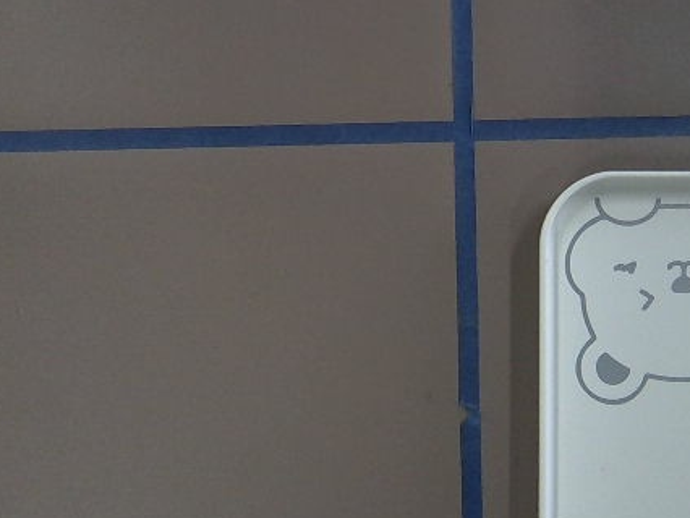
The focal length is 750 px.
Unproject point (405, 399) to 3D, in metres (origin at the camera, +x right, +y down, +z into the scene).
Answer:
(0.029, 0.067, 0.361)

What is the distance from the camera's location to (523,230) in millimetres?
360

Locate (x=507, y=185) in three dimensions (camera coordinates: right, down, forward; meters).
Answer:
(0.078, -0.035, 0.360)

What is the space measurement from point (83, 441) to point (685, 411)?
0.949ft

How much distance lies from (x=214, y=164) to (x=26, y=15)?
0.11m

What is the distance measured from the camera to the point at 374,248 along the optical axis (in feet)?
1.18

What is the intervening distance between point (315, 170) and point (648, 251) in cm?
16.4

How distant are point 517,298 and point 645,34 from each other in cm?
14.0

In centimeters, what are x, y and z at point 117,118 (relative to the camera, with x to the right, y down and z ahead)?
(-10.8, -6.7, 36.1)

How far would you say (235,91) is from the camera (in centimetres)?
36.1

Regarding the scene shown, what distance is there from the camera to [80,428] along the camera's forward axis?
1.185 ft

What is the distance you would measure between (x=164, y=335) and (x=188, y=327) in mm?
12

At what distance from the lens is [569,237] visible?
1.175 feet

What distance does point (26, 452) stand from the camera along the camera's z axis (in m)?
0.36

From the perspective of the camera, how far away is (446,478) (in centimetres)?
36.0

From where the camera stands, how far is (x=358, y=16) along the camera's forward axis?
36.0 centimetres

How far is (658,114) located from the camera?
36.0 cm

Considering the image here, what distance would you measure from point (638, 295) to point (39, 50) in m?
0.31
